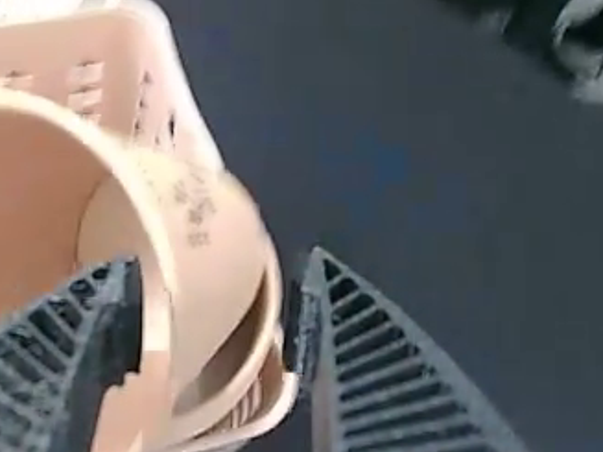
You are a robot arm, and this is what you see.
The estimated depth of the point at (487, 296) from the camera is 16.6 inches.
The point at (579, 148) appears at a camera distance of 18.5 inches.
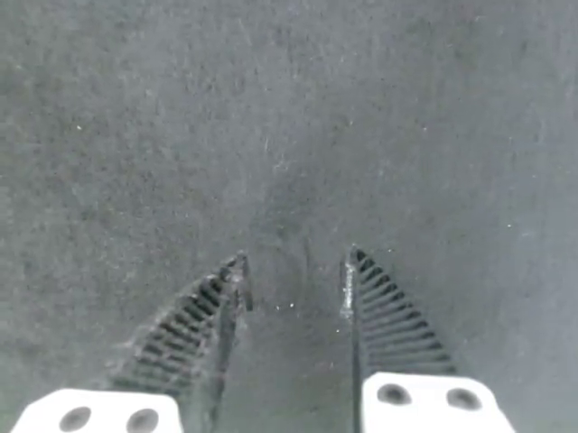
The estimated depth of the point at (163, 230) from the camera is 5.8 inches.
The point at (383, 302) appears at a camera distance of 4.0 inches.
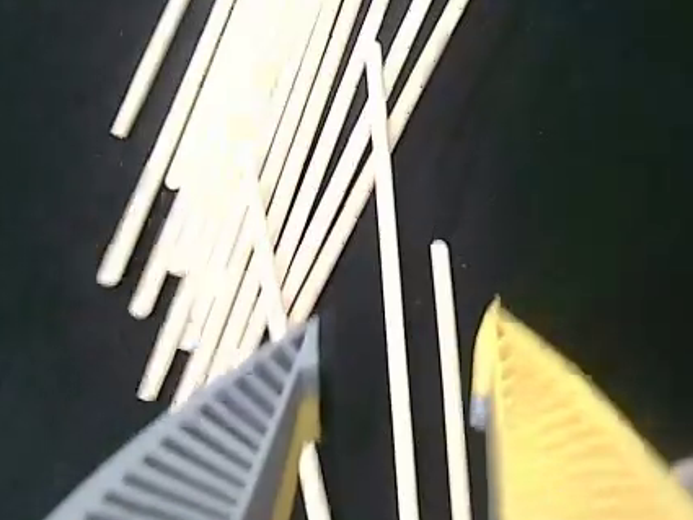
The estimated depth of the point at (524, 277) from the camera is 9.3 inches.
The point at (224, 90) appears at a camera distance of 9.5 inches.
